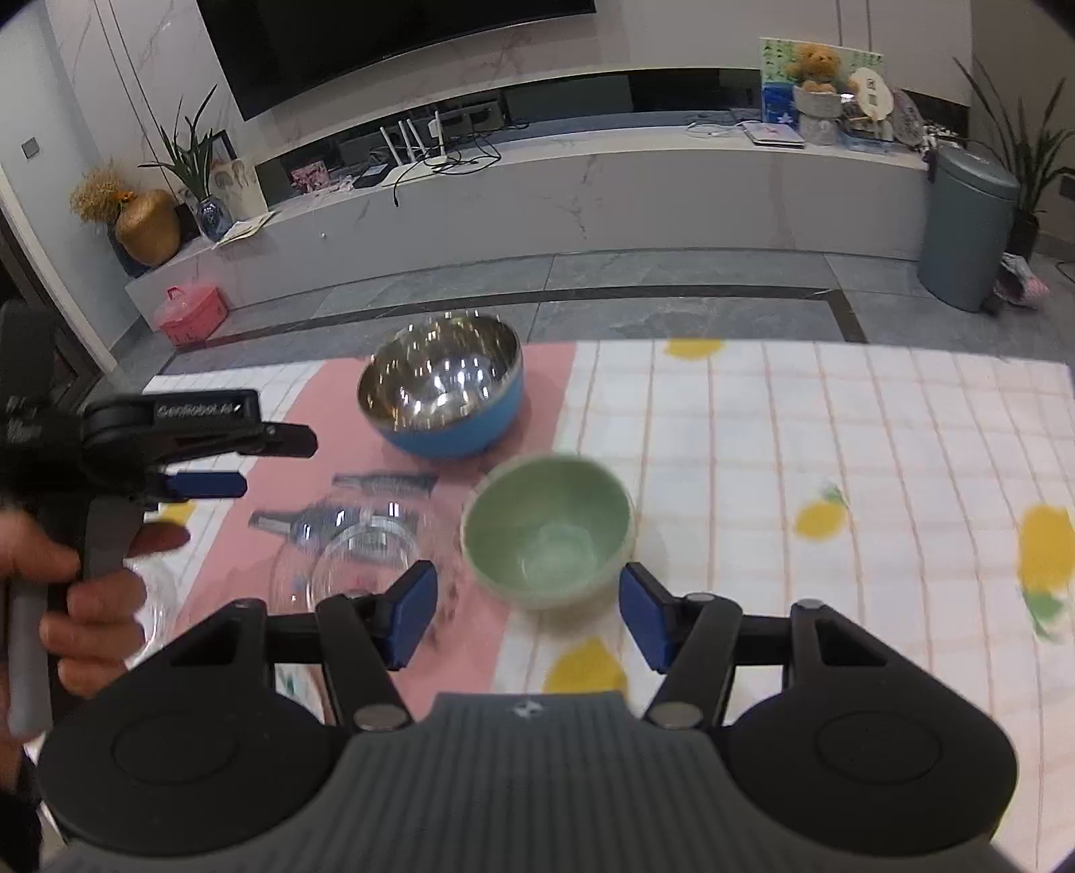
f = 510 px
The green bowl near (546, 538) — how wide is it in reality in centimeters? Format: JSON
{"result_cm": 9.9}
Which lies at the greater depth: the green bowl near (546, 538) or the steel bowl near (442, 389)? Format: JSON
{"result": "steel bowl"}
